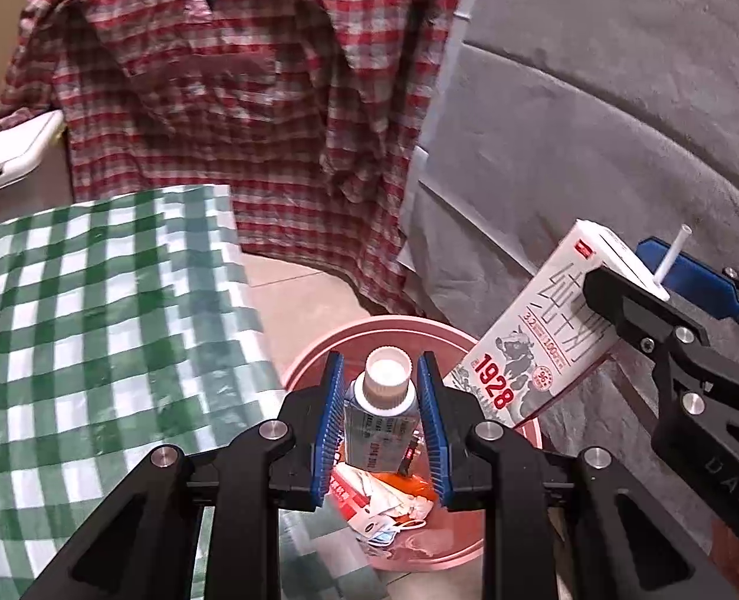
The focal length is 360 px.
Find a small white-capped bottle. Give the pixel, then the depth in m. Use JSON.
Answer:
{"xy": [382, 406], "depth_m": 0.112}

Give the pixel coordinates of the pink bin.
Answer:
(456,537)

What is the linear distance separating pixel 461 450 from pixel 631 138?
0.907ft

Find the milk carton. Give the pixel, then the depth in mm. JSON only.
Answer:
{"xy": [535, 341], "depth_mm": 149}

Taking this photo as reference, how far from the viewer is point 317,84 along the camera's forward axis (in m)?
0.432

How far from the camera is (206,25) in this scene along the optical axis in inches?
16.40

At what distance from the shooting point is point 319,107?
484mm

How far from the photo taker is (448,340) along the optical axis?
1.241 feet

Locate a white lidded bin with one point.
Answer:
(11, 163)

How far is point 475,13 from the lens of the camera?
0.298m

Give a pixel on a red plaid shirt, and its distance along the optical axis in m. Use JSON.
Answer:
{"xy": [241, 64], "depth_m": 0.455}

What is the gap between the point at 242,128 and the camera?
0.548 m

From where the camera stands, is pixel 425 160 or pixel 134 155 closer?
pixel 425 160

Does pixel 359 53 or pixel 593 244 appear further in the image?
pixel 359 53

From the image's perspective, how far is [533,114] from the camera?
0.943ft

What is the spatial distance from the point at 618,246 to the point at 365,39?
387mm

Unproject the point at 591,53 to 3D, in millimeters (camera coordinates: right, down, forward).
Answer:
(186, -204, 209)

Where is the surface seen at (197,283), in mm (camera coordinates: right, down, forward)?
(-158, -13, 308)

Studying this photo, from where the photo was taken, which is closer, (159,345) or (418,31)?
(159,345)

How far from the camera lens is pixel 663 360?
80 millimetres

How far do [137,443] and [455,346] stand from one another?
314 mm

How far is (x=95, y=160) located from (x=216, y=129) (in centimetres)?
29.2
